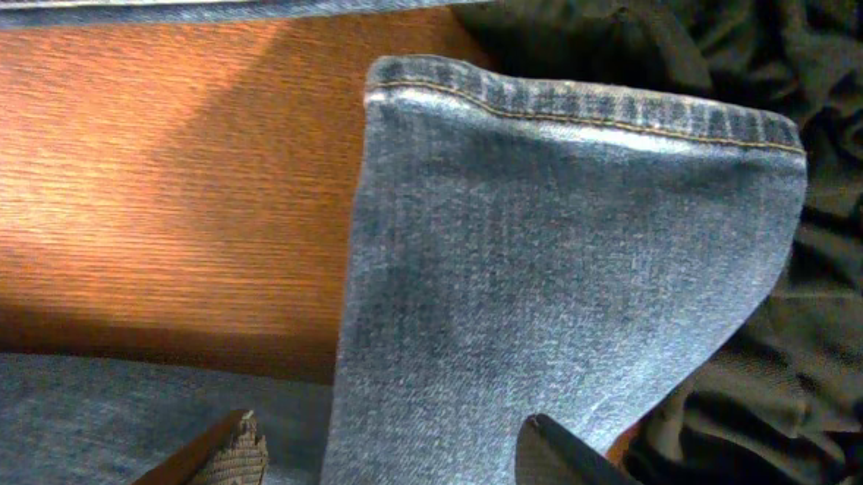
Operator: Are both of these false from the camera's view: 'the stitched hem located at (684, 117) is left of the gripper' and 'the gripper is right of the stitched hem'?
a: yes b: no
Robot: a
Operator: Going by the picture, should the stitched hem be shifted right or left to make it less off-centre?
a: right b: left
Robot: b
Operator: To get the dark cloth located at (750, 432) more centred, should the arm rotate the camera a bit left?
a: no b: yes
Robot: a
